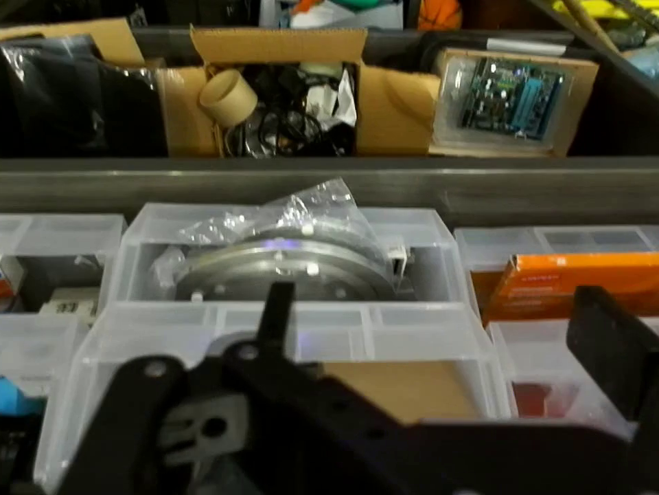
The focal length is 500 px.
How far does the spot at 99,362 lie from the point of view of this shot, in inches?
=> 13
I'm trying to tell which is farther from the camera, the circuit board at 514,96 or the flat orange package at 651,273.
=> circuit board
Determine whether the spot at 248,394 or the spot at 141,170 is closer to the camera.
=> spot at 248,394
How far does the camera sit from the spot at 158,259, in inches?
=> 16
What distance is there between the circuit board at 514,96 and the flat orange package at 651,273, in inches?
=> 14
Can you tell me whether the spot at 292,267 or the spot at 52,211 is closer to the camera?
=> spot at 292,267
Tell me the distance between the camera and the spot at 194,175. I need it in inches.
=> 18
